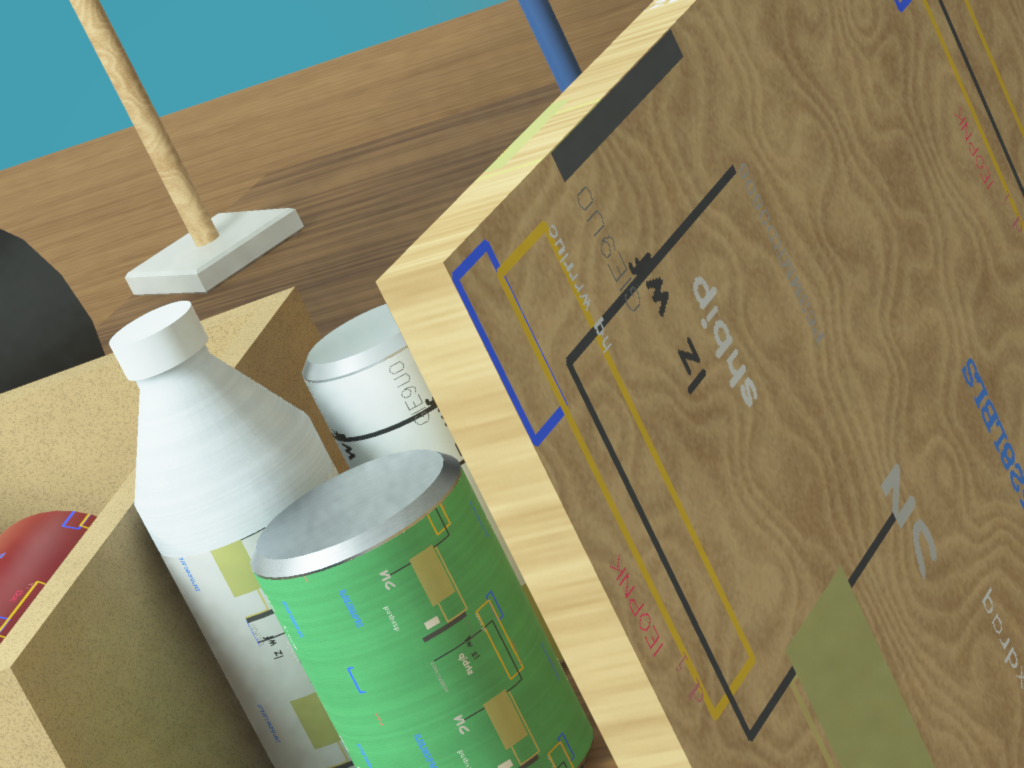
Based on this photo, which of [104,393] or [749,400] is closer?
[749,400]

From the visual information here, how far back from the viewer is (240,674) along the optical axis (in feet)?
3.80

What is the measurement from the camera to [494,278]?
2.706ft

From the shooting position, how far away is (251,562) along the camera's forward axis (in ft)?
3.61

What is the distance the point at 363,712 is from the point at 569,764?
69 millimetres

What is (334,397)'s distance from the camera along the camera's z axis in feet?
3.82

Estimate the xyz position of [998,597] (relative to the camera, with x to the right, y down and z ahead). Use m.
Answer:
(0.141, 0.062, 1.005)

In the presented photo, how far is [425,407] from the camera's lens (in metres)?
1.16

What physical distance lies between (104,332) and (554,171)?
1.09 meters

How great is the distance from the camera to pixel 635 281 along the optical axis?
877mm

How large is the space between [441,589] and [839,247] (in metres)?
0.18

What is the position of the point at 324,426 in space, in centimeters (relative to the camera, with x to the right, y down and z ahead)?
(-7.1, 1.6, 131.7)

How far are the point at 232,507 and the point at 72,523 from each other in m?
0.20

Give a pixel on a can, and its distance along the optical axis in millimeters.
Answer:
(417, 623), 1073 millimeters

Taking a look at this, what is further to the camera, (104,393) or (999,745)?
(104,393)

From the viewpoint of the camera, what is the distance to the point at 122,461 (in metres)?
1.37

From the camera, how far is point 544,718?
1.10 meters

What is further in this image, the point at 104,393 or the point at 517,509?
the point at 104,393
